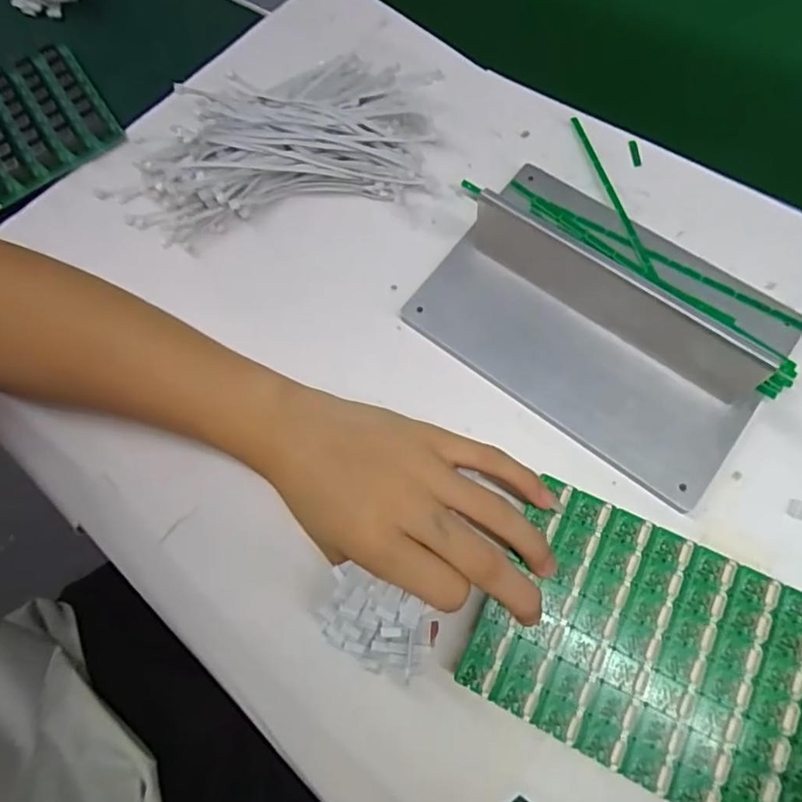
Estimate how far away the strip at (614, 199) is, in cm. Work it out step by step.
Opposite edges: (574, 116), (655, 282)
True span ≈ 11.8 cm
Span in the image = sqrt((655 - 574)^2 + (282 - 116)^2) = 185 px
Focal length ≈ 570 px
Depth = focal length * true span / span in the image = 570 * 11.8 / 185 = 36.4 cm
